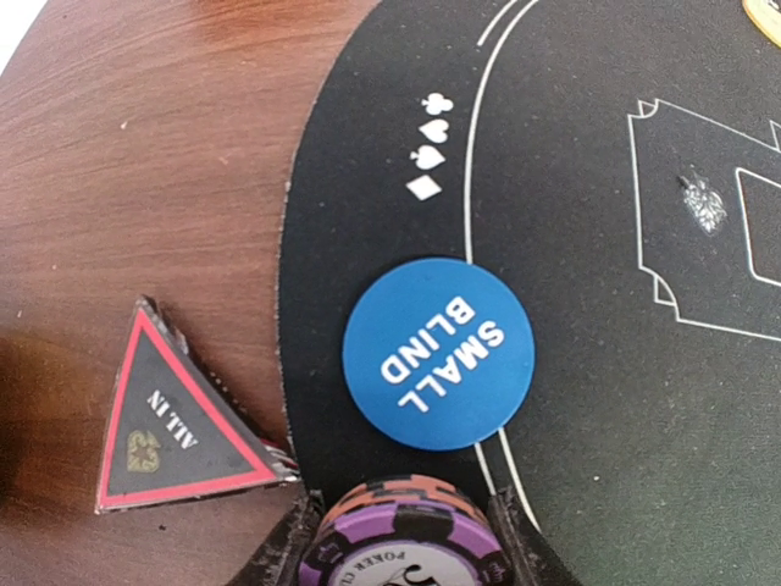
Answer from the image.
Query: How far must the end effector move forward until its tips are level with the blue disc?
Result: Projected onto the approach axis, the distance from the fingertips to the blue disc comes to 24 millimeters.
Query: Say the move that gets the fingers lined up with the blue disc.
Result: For the TCP to aim directly at the blue disc, the required in-plane correction is 7 millimeters right and 34 millimeters up.
